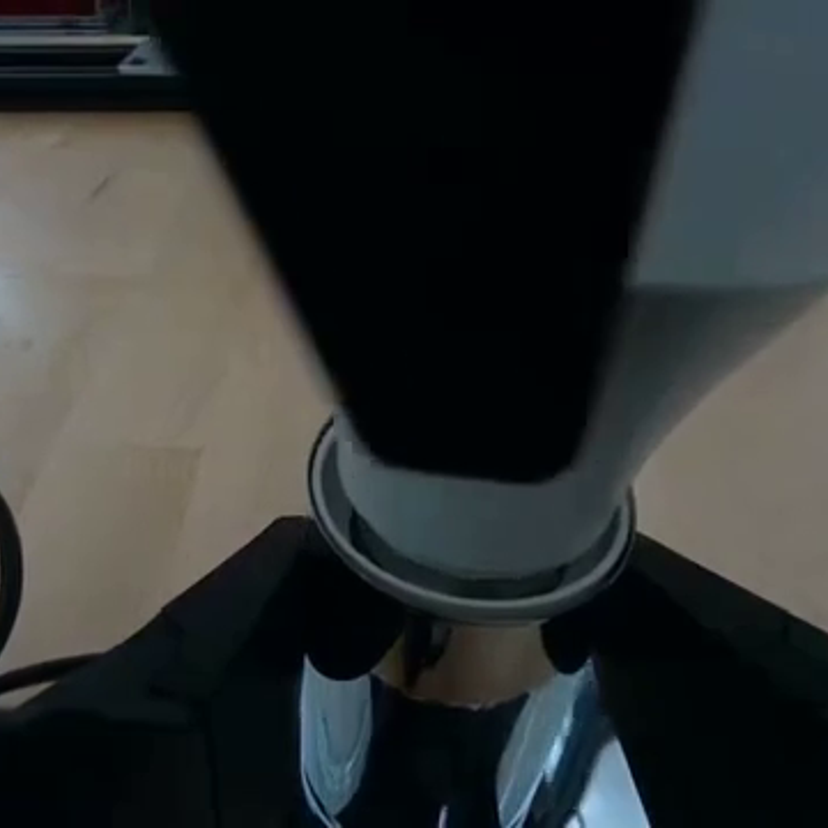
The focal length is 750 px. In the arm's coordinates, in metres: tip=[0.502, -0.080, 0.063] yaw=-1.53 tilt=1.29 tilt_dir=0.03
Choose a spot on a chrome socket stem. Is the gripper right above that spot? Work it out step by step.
Chrome socket stem: at (332, 732)
Where the gripper would land: (422, 749)
Error right in the picture ~ -0.016 m
Error up in the picture ~ -0.019 m, ignoring height (the point only appears above the landing spot because of the viewpoint)
Picture right, in the arm's axes = (cos(yaw), sin(yaw)) = (cos(-1.53), sin(-1.53)) = (0.041, -0.999)
Picture up, in the arm's axes = (-sin(yaw), cos(yaw)) = (0.999, 0.041)
Move = error right * picture right + error up * picture up = -0.016 * (0.041, -0.999) + (-0.019) * (0.999, 0.041) = (-0.020, 0.015) m
Target = tip + move = (0.502, -0.080) + (-0.020, 0.015) = (0.482, -0.065) m
Length of the move = sqrt((-0.020)**2 + 0.015**2) = 0.025 m
Lined up (within 0.02 m)? 0.025 >= 0.02, so no
